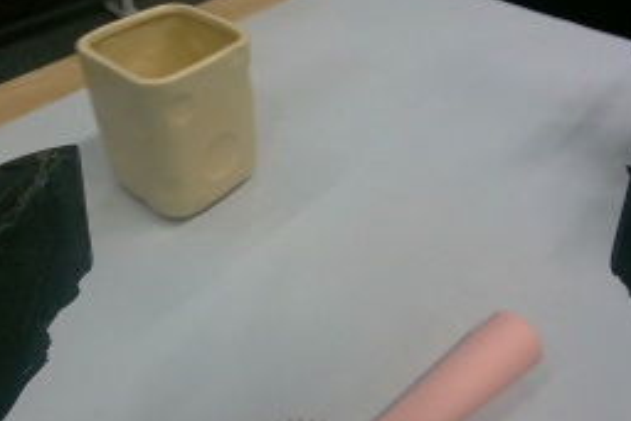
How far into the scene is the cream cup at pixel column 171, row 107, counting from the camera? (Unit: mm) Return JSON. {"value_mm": 290}
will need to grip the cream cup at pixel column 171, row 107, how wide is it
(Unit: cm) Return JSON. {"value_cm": 9.7}
